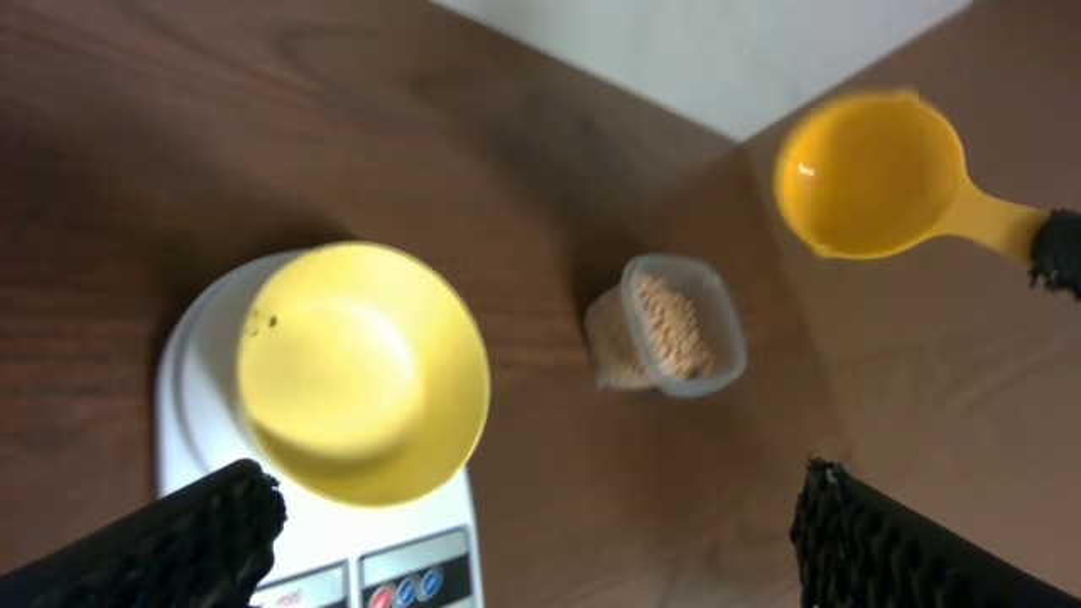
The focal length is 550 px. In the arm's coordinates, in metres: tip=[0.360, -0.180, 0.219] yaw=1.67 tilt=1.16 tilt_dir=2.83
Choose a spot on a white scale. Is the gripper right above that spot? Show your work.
White scale: at (392, 556)
Spot straight below the gripper: (189, 573)
Error right in the image ≈ 0.087 m
Error up in the image ≈ 0.012 m
Image right, in the arm's axes = (cos(yaw), sin(yaw)) = (cos(1.67), sin(1.67)) = (-0.099, 0.995)
Image up, in the arm's axes = (-sin(yaw), cos(yaw)) = (-0.995, -0.099)
Move = error right × image right + error up × image up = 0.087 × (-0.099, 0.995) + 0.012 × (-0.995, -0.099) = (-0.021, 0.085) m
New position = tip + move = (0.360, -0.180) + (-0.021, 0.085) = (0.339, -0.095) m
Distance to move = √((-0.021)² + 0.085²) = 0.088 m
Lined up (within 0.02 m)? 0.088 ≥ 0.02, so no
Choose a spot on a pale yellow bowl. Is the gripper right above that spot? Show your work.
Pale yellow bowl: at (362, 360)
Spot straight below the gripper: (189, 573)
Error right in the image ≈ 0.040 m
Error up in the image ≈ 0.101 m
Image right, in the arm's axes = (cos(yaw), sin(yaw)) = (cos(1.67), sin(1.67)) = (-0.099, 0.995)
Image up, in the arm's axes = (-sin(yaw), cos(yaw)) = (-0.995, -0.099)
Move = error right × image right + error up × image up = 0.040 × (-0.099, 0.995) + 0.101 × (-0.995, -0.099) = (-0.104, 0.030) m
New position = tip + move = (0.360, -0.180) + (-0.104, 0.030) = (0.256, -0.150) m
Distance to move = √((-0.104)² + 0.030²) = 0.108 m
Lined up (within 0.02 m)? 0.108 ≥ 0.02, so no
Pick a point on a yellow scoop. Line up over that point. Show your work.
Yellow scoop: at (875, 188)
Spot straight below the gripper: (189, 573)
Error right in the image ≈ 0.157 m
Error up in the image ≈ 0.144 m
Image right, in the arm's axes = (cos(yaw), sin(yaw)) = (cos(1.67), sin(1.67)) = (-0.099, 0.995)
Image up, in the arm's axes = (-sin(yaw), cos(yaw)) = (-0.995, -0.099)
Move = error right × image right + error up × image up = 0.157 × (-0.099, 0.995) + 0.144 × (-0.995, -0.099) = (-0.159, 0.142) m
New position = tip + move = (0.360, -0.180) + (-0.159, 0.142) = (0.201, -0.038) m
Distance to move = √((-0.159)² + 0.142²) = 0.213 m
Already lined up (within 0.02 m)? 0.213 ≥ 0.02, so no
